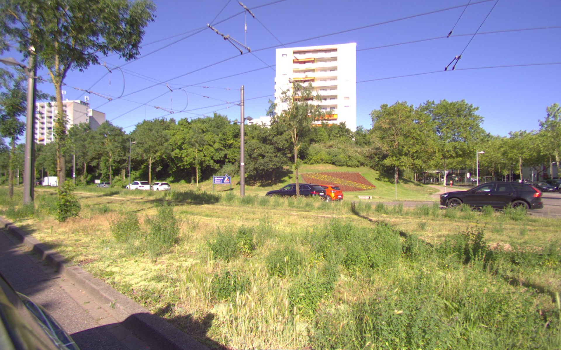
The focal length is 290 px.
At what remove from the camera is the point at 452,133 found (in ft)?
208

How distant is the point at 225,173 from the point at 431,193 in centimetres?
2995

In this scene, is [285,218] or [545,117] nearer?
[285,218]

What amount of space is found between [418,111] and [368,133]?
33.0 m

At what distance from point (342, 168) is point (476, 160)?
4859 cm

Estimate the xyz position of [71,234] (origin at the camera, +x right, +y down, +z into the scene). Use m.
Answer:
(-5.17, 1.49, 7.36)

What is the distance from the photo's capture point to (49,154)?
4968 centimetres

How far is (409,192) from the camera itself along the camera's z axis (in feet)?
124

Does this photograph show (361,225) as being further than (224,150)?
No

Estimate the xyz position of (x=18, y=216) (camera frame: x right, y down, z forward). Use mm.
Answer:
(-8746, 1391, 9887)

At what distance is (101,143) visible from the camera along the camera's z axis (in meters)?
38.2

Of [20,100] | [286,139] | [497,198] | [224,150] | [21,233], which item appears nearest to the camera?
[21,233]

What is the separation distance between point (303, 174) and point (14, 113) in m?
33.5

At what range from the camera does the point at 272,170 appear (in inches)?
1579

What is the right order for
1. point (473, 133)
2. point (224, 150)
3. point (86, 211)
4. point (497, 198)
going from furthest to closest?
point (473, 133) → point (224, 150) → point (497, 198) → point (86, 211)

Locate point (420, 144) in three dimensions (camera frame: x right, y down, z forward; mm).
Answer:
(19323, -3814, 39084)

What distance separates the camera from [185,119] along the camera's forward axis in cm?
4835

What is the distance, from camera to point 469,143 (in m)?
62.6

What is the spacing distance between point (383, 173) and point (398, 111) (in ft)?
31.8

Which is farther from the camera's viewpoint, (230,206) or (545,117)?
(545,117)

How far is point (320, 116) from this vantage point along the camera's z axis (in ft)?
62.1

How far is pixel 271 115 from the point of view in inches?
744

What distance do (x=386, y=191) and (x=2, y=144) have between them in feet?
125
